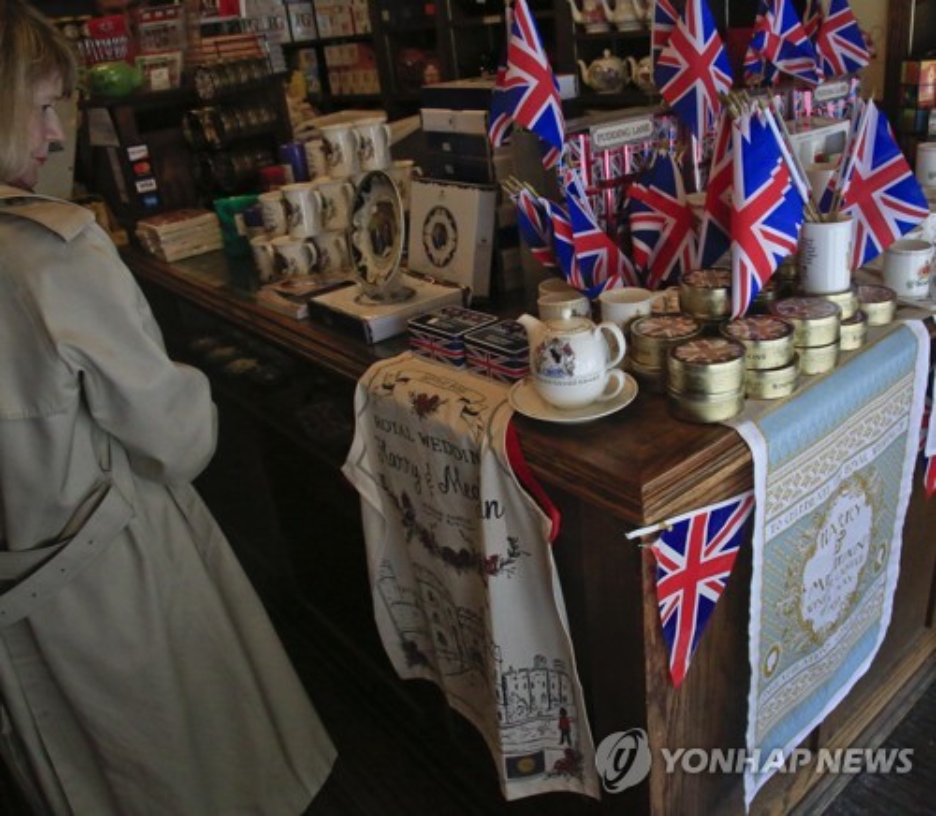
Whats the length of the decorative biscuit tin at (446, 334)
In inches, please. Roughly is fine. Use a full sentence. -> The real-world length of the decorative biscuit tin at (446, 334) comes to approximately 5 inches.
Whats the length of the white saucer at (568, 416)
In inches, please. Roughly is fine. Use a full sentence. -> The real-world length of the white saucer at (568, 416) comes to approximately 6 inches.
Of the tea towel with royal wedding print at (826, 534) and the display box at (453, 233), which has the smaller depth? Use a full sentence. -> Looking at the tea towel with royal wedding print at (826, 534) and the display box at (453, 233), what sits nearer the lens is the tea towel with royal wedding print.
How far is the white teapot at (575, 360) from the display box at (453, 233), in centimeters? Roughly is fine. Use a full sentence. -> Going straight from the white teapot at (575, 360) to the display box at (453, 233) covers 59 centimeters.
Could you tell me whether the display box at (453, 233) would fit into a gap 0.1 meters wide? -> no
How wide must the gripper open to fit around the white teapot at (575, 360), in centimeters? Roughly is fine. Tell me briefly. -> The white teapot at (575, 360) is roughly 15 centimeters across.
